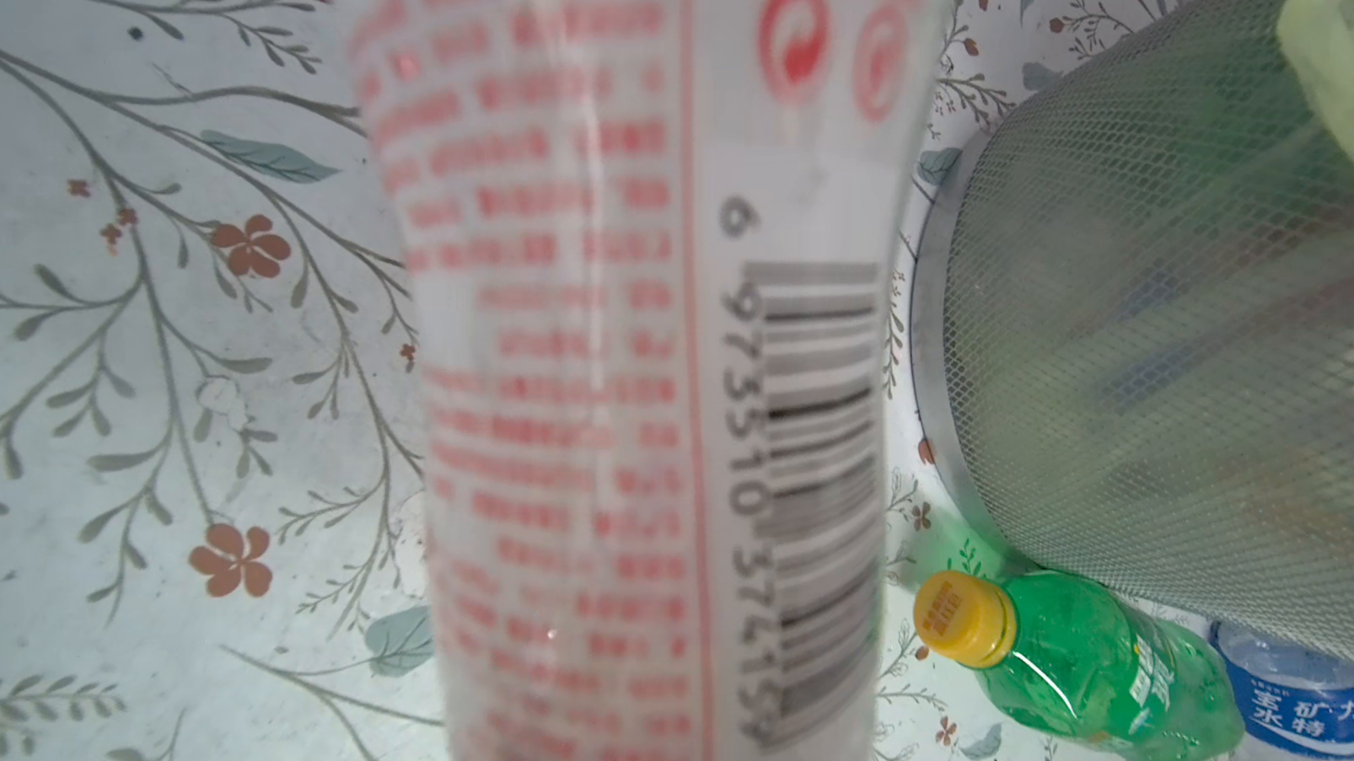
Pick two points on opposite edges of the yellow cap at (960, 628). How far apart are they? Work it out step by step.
Real span ~ 2.8 cm
Opposite edges: (948, 657), (982, 580)
Span in pixels = sqrt((982 - 948)**2 + (657 - 580)**2) = 84 px
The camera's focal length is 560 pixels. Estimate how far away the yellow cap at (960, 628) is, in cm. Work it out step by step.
Depth = focal length * real span / span in pixels = 560 * 2.8 / 84 = 18.7 cm
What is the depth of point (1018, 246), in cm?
19.5
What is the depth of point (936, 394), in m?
0.228
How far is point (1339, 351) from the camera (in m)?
0.122
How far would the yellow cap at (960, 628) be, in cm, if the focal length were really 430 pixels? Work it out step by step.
Depth = focal length * real span / span in pixels = 430 * 2.8 / 84 = 14.3 cm
